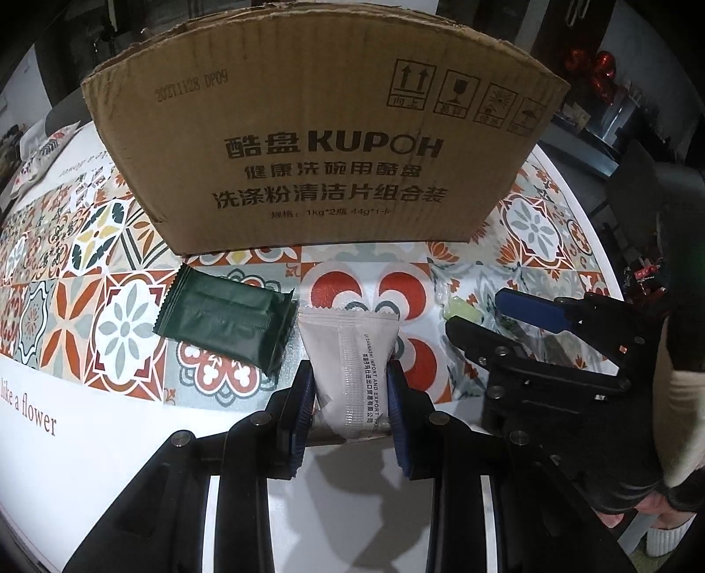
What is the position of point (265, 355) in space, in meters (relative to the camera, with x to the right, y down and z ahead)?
(-0.047, 0.032, 0.146)

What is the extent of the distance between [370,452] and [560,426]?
104mm

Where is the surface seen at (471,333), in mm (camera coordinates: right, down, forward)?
(64, 17, 130)

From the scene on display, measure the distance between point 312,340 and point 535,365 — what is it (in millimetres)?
98

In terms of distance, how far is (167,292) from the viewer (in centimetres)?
15.5

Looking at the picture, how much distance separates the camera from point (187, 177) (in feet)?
0.362

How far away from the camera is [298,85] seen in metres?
0.079

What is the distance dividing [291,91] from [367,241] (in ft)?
0.411

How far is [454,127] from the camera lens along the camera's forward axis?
10.1 centimetres

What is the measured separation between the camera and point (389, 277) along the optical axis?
0.605ft

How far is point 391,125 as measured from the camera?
101 mm

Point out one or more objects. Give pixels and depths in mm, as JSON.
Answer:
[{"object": "dark green packet", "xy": [225, 324], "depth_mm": 150}, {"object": "cardboard box", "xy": [325, 145], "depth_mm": 109}, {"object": "pale snack packet", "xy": [350, 366], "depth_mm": 110}]

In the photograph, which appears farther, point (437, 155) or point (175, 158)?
point (437, 155)

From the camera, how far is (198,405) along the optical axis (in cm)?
13.7

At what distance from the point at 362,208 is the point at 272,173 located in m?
0.058

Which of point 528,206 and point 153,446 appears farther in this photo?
point 528,206

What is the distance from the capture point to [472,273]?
0.632 feet

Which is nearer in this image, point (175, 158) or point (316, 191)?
point (175, 158)
